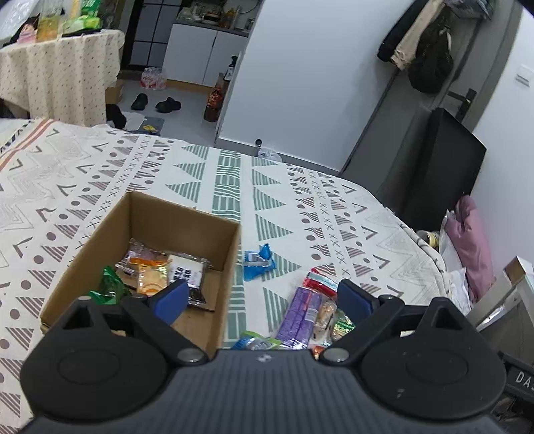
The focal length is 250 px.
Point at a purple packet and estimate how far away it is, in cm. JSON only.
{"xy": [297, 309], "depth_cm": 32.2}
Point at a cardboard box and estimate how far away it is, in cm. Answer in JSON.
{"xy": [167, 226], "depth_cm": 30.6}
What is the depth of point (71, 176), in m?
0.392
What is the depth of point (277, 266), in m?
0.399
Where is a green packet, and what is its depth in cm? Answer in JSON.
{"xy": [112, 289], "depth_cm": 23.4}
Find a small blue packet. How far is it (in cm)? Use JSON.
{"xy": [258, 262], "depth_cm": 36.2}
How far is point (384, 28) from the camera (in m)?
1.022
